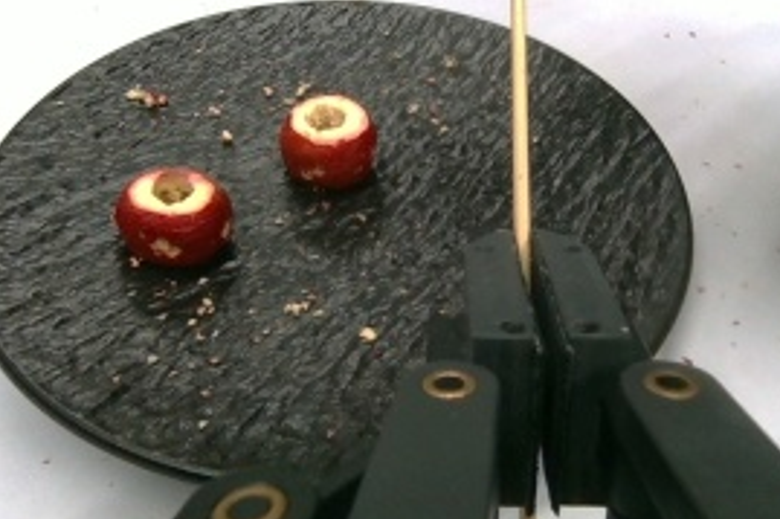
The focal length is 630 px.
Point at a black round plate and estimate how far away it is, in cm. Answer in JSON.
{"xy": [207, 366], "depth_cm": 15.0}
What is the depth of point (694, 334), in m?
0.190
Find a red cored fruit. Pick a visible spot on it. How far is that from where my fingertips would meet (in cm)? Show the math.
Where the fingertips would meet: at (512, 291), depth ~ 11.4 cm
Red cored fruit: at (175, 204), depth ~ 16.7 cm
Ahead = object depth - fingertip depth = 16.7 - 11.4 = 5.3 cm
Right of the fingertips ~ -8.5 cm
Down from the fingertips ~ -2.0 cm
Total distance = sqrt(ahead**2 + right**2 + down**2) = sqrt(5.3**2 + (-8.5)**2 + (-2.0)**2) = 10.2 cm
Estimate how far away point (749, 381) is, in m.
0.180
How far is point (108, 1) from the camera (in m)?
0.289
